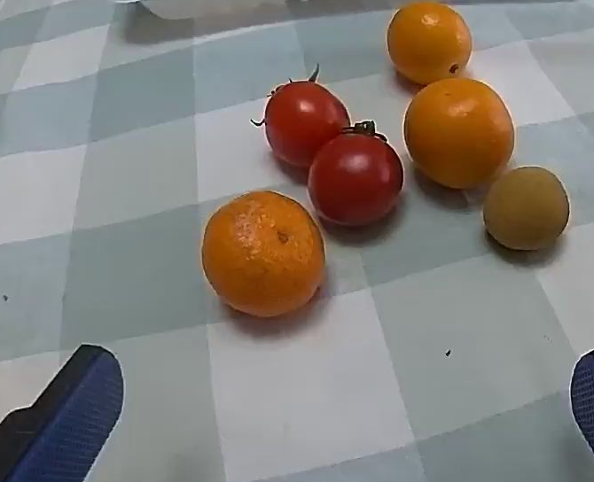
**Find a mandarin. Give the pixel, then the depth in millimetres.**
(261, 254), 162 millimeters

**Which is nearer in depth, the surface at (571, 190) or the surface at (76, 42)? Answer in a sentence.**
It looks like the surface at (571, 190) is nearer.

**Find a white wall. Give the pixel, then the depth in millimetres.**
I don't see the white wall anywhere in the frame.

